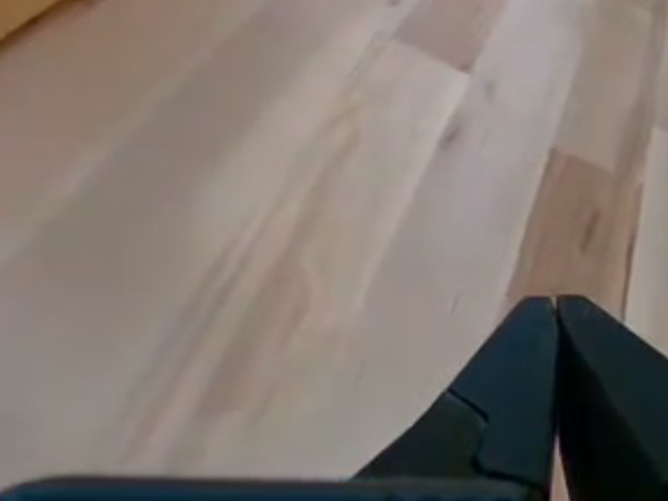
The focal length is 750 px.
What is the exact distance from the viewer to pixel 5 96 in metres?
0.258

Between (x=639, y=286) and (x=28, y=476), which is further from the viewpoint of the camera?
(x=639, y=286)

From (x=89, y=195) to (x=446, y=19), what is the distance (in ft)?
0.605

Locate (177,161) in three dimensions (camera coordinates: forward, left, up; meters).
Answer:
(0.258, 0.049, 0.029)

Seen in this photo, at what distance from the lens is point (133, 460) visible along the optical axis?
7.79 inches

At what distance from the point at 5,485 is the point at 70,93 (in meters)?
0.129

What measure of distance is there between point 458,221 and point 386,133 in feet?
0.152

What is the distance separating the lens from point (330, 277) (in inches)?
9.56

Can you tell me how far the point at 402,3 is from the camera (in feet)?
1.124

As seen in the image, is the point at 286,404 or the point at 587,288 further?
the point at 587,288

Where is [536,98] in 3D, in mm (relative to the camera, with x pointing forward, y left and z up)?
(324, -91, 68)

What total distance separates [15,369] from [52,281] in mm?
27

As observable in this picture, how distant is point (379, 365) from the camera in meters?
0.227

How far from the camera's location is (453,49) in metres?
0.331

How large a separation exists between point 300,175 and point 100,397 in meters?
0.098

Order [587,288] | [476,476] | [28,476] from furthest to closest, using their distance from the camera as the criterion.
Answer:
[587,288]
[28,476]
[476,476]

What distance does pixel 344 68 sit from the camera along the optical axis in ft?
1.001

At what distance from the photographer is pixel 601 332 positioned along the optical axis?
0.087 metres

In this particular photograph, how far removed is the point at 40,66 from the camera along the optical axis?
268mm

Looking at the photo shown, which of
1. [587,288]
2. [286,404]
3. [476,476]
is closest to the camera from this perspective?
[476,476]

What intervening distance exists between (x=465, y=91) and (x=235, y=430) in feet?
0.577

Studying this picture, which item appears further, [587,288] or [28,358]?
[587,288]

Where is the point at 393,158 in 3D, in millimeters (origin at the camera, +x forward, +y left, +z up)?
(280, -23, 34)
